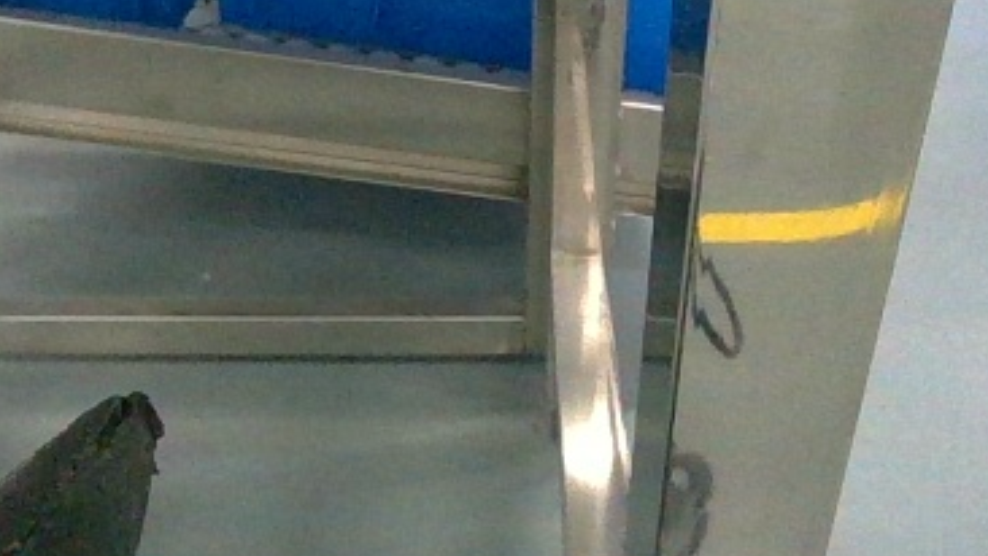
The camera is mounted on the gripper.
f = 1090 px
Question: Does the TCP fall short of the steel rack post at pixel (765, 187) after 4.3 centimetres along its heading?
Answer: Yes

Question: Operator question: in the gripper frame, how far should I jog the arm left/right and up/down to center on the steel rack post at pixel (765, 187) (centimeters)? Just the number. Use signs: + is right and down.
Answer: 4.0, 2.6

